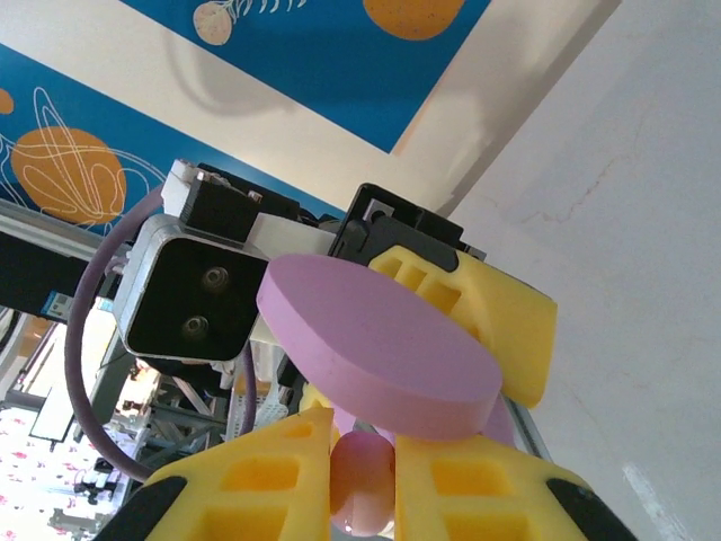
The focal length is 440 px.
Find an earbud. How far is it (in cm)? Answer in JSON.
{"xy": [361, 473], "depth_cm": 8.2}
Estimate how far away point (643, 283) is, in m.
0.400
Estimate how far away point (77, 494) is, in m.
3.027
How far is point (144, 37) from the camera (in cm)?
57.6
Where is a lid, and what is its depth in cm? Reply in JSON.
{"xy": [377, 344], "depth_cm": 7.4}
